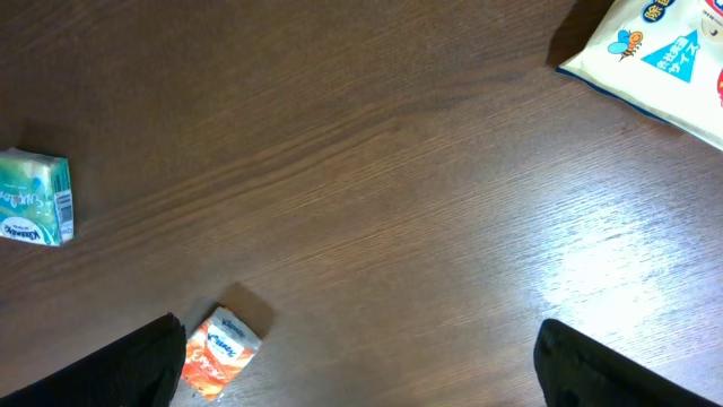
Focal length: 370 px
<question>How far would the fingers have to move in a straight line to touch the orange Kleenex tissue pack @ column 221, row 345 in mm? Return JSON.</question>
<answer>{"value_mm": 286}</answer>
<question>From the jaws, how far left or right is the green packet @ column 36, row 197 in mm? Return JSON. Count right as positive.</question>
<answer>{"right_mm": -265}</answer>
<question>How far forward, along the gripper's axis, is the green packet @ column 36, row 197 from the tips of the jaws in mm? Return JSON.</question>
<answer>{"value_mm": 199}</answer>
